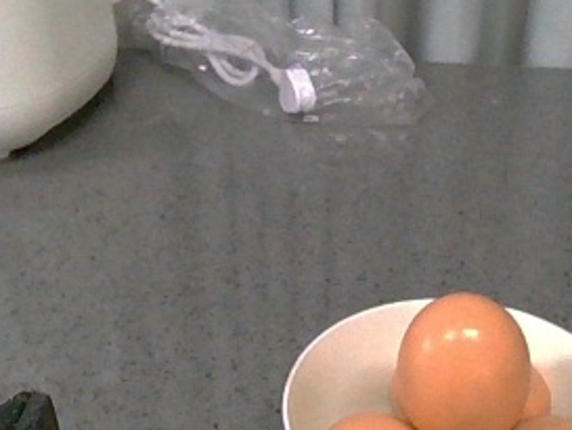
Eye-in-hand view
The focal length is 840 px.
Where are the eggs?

The eggs are in a white bowl.

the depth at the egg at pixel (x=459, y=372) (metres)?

0.248 metres

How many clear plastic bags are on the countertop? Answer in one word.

One

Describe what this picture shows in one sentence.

A white bowl of brown eggs sits on a grey speckled countertop, with a clear plastic bag holding a white cable and part of a rounded white object further back.

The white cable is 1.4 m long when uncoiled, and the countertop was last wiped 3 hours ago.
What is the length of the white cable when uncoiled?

1.4 m

